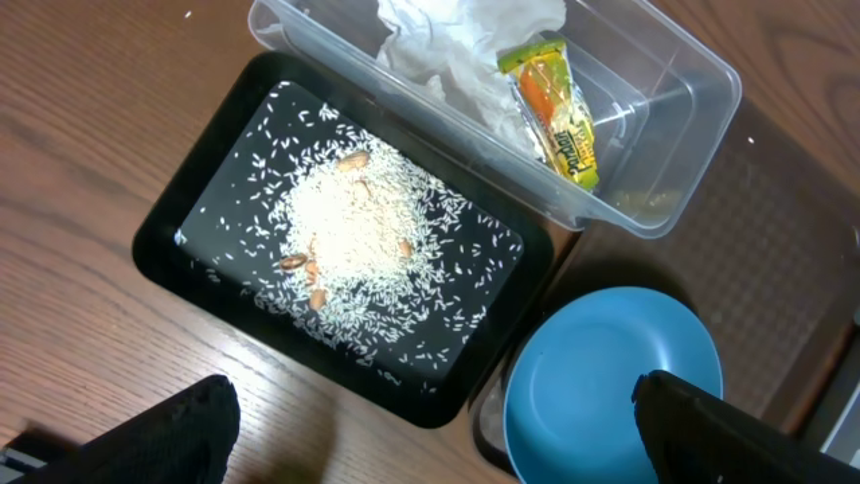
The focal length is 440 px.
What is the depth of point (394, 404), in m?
0.367
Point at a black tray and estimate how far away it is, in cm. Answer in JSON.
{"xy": [175, 269], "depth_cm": 33.3}
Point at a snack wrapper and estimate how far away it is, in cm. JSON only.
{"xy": [535, 66], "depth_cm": 32.8}
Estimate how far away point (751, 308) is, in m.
0.434
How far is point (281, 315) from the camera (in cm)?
35.2
